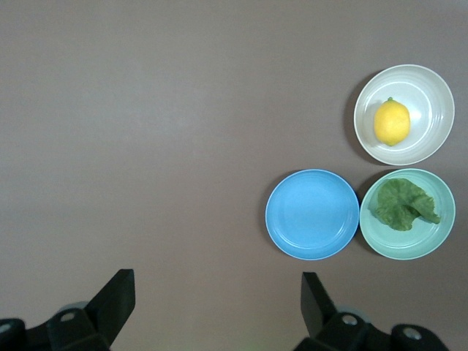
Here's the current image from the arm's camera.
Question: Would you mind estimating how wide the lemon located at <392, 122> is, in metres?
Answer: I'd estimate 0.069 m.

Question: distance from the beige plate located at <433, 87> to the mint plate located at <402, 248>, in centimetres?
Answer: Somewhere around 33.9 cm.

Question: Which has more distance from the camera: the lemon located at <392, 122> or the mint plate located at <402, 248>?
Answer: I think the mint plate.

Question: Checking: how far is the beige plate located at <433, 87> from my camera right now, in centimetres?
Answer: It's 55.6 cm away.

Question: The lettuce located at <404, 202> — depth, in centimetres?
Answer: 59.9 cm or so.

